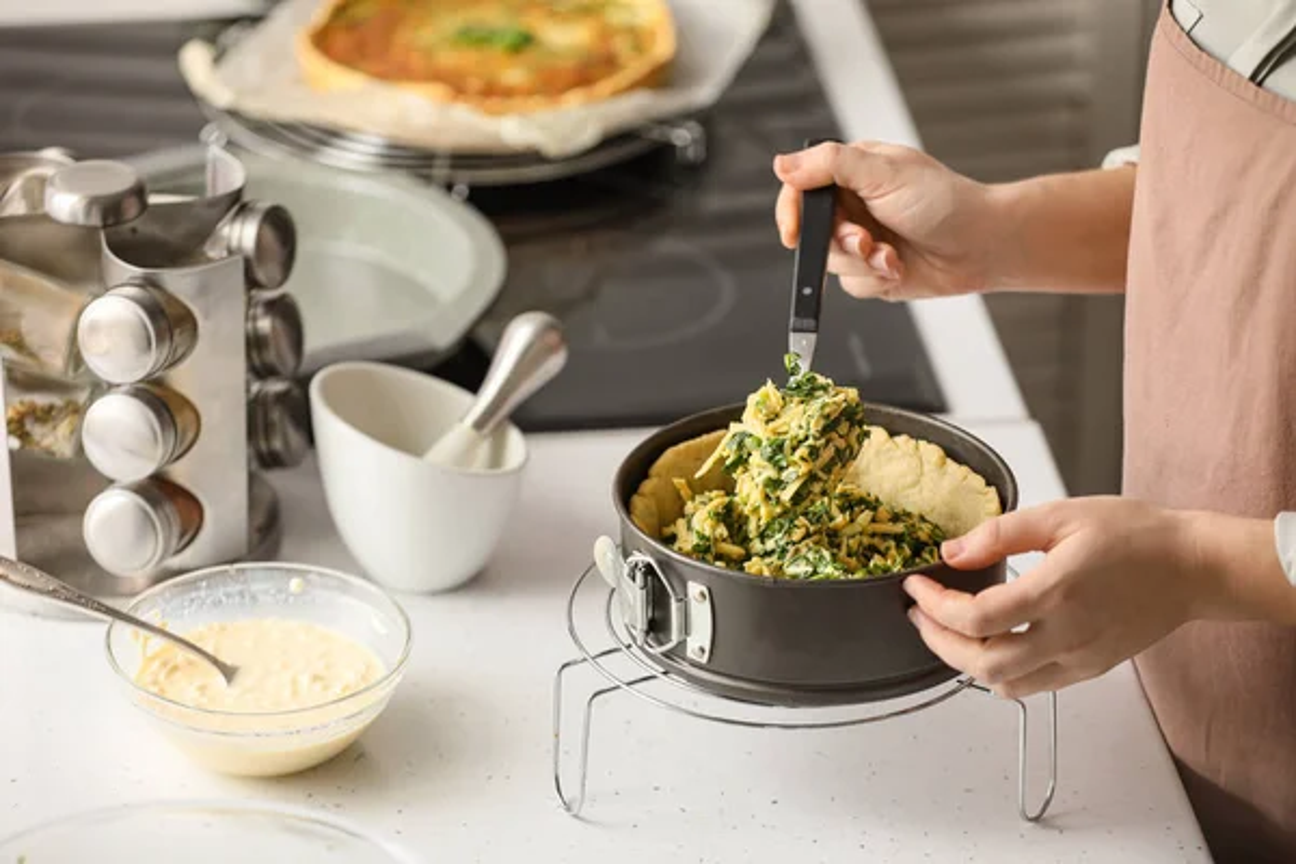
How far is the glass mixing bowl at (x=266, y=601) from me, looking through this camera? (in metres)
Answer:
Close to 1.55 m.
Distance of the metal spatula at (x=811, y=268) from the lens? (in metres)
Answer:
The camera is 1.50 m from the metal spatula at (x=811, y=268).
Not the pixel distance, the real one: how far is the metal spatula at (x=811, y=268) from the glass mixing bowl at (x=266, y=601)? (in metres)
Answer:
Somewhere around 0.31 m.
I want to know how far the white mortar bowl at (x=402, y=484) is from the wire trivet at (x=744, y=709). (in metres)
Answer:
About 0.20 m.
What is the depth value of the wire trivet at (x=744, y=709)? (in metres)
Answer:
The depth is 1.51 m.
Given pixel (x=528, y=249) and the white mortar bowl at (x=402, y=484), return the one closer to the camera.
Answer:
Closer: the white mortar bowl at (x=402, y=484)
